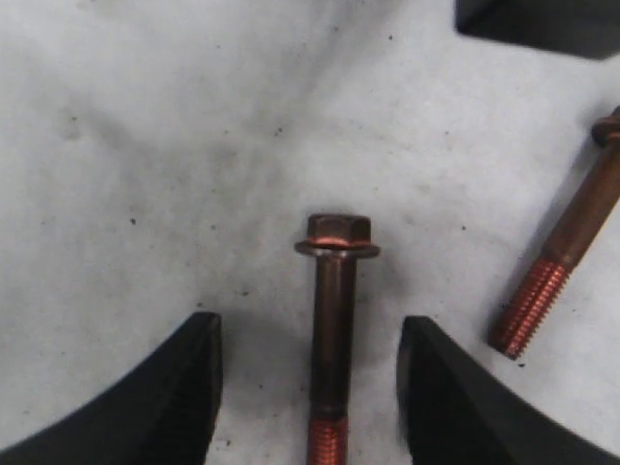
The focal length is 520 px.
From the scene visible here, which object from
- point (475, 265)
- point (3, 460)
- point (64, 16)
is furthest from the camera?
point (475, 265)

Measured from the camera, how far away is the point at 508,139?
0.136 metres

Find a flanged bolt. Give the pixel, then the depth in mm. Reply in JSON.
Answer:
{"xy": [331, 296], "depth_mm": 119}

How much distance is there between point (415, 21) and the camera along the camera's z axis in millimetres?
131

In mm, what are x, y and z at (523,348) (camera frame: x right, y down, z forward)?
(53, 29, 131)

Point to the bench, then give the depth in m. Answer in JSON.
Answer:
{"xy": [129, 141], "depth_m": 0.119}

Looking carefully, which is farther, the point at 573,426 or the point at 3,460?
the point at 573,426

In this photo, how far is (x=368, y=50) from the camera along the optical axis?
0.422 ft

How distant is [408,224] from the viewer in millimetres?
132

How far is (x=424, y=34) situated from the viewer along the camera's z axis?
0.431 ft

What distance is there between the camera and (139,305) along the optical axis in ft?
0.395

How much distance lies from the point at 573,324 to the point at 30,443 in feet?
0.424

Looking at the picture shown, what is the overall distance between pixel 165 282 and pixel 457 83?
8.8 cm

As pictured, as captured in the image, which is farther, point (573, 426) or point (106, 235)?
point (573, 426)

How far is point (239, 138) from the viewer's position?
0.123 m

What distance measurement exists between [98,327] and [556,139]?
0.408 feet

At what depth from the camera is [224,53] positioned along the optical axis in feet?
0.401

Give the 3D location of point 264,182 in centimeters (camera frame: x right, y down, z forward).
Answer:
(-1.1, -1.2, 12.5)

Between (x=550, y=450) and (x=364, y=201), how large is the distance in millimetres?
72
